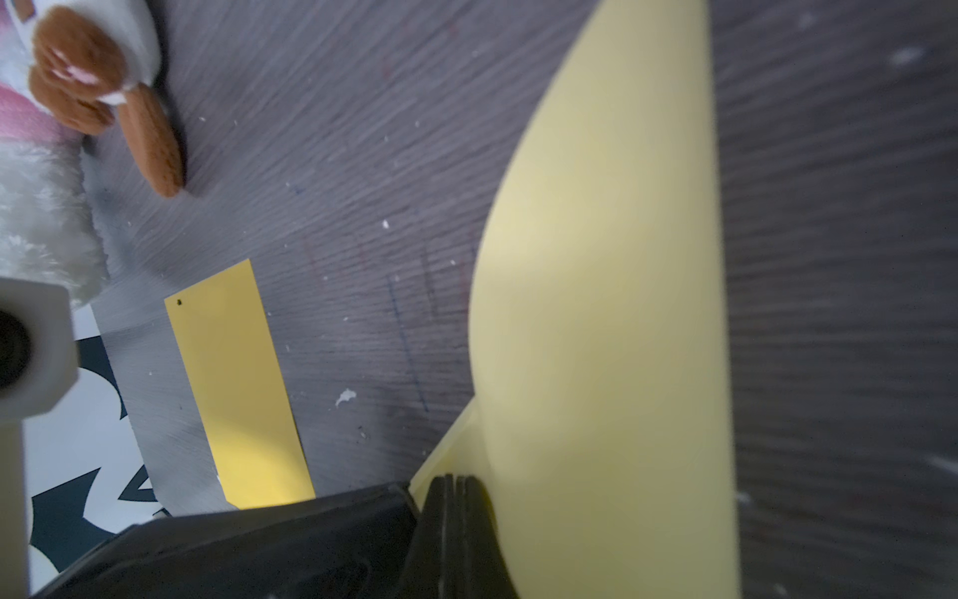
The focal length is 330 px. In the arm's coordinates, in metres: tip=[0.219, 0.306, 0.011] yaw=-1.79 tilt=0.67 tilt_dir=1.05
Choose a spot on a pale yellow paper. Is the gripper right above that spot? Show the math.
Pale yellow paper: pixel (217, 319)
Where the gripper would land: (468, 488)
Offset right in the picture ≈ -0.162 m
Offset up in the picture ≈ 0.016 m
Picture right, in the arm's axes = (cos(yaw), sin(yaw)) = (cos(-1.79), sin(-1.79)) = (-0.217, -0.976)
Picture up, in the arm's axes = (-sin(yaw), cos(yaw)) = (0.976, -0.217)
Move = offset right × picture right + offset up × picture up = -0.162 × (-0.217, -0.976) + 0.016 × (0.976, -0.217) = (0.051, 0.155) m
New position = tip + move = (0.219, 0.306) + (0.051, 0.155) = (0.270, 0.461) m
Length of the move = √(0.051² + 0.155²) = 0.163 m
Lined up (within 0.02 m)? 0.163 ≥ 0.02, so no
